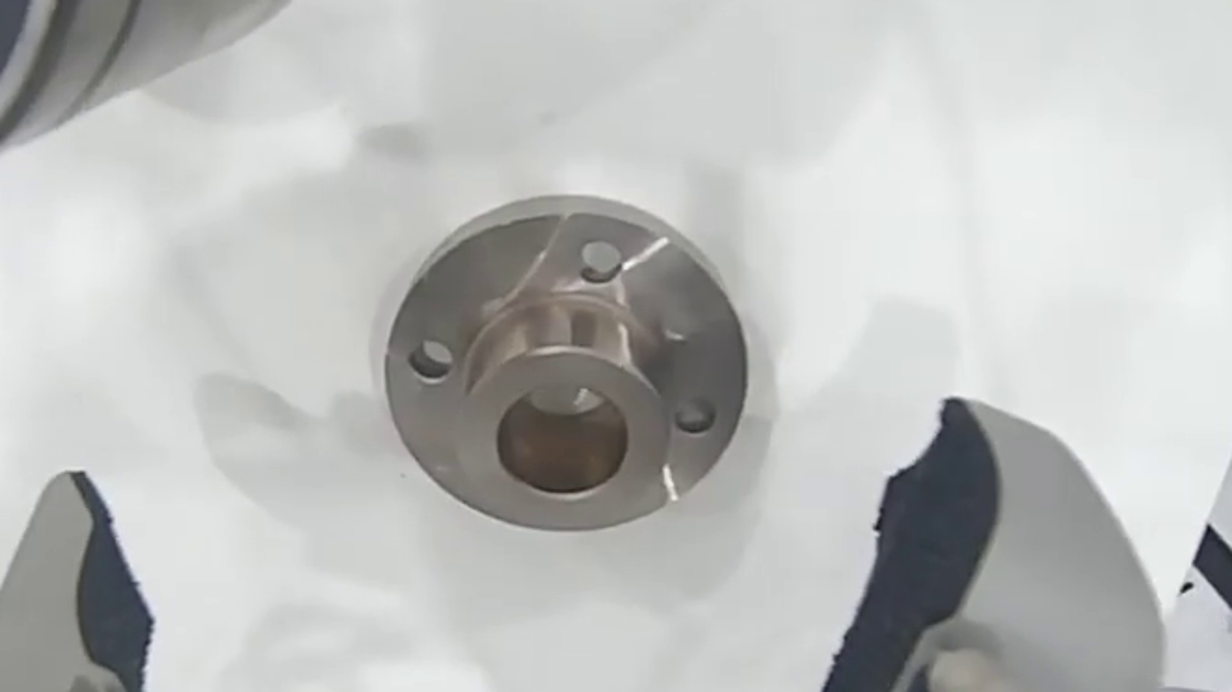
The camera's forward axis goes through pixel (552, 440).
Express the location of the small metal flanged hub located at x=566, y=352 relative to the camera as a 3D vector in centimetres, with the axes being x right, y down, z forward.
(0.6, -1.2, 12.7)

